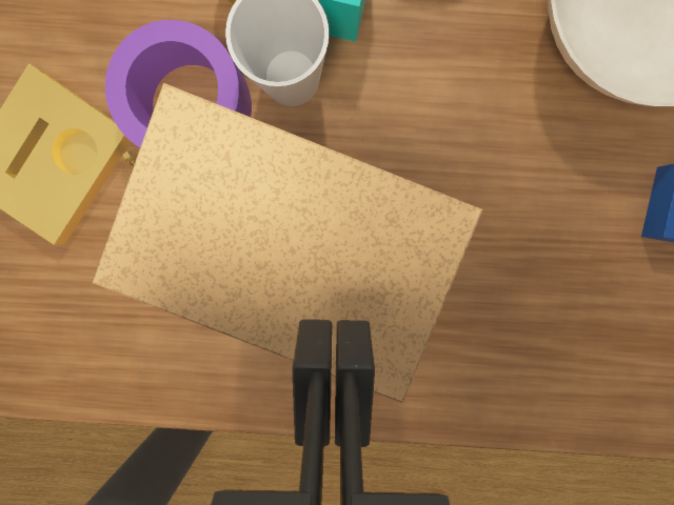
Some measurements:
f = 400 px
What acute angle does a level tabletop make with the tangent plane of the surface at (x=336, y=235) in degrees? 0
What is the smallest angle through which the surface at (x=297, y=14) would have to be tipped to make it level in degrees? 82
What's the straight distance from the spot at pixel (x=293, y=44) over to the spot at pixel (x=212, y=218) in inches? 11.0
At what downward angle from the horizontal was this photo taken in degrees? 86
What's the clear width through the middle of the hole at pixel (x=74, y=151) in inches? 1.6
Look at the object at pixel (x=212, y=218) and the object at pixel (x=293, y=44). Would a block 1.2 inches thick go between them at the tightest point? Yep
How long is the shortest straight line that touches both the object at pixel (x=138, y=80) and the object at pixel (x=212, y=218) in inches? 1.8
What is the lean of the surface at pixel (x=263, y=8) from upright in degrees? 8
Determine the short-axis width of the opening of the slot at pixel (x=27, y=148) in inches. 0.4
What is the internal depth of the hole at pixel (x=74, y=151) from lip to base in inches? 0.4
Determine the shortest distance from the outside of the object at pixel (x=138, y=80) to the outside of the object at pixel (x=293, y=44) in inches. 0.4
